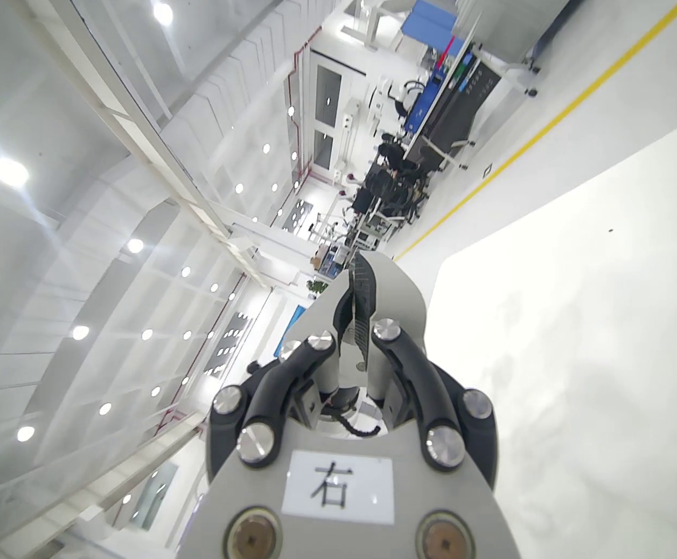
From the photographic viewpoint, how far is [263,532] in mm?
53

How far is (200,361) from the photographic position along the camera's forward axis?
7022 mm

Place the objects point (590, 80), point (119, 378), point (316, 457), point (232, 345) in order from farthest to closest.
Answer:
1. point (232, 345)
2. point (119, 378)
3. point (590, 80)
4. point (316, 457)

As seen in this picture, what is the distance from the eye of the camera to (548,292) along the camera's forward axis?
342 mm

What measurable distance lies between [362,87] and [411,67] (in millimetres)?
1170

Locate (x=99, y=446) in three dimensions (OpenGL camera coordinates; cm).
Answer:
(-475.5, -333.1, -479.7)

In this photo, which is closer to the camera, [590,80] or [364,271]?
[364,271]

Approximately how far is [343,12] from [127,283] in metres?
7.049

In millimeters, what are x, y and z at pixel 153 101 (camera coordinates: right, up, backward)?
(-2527, 2420, -3220)

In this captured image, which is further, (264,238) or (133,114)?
(264,238)

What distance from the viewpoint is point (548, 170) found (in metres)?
1.613

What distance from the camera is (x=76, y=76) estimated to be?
218.0 cm

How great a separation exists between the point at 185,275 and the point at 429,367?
21.363 ft

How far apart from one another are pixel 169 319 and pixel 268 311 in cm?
254.5

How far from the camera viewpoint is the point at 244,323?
294.72 inches

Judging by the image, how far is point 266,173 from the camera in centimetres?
675.7

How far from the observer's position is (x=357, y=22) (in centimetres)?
519.6
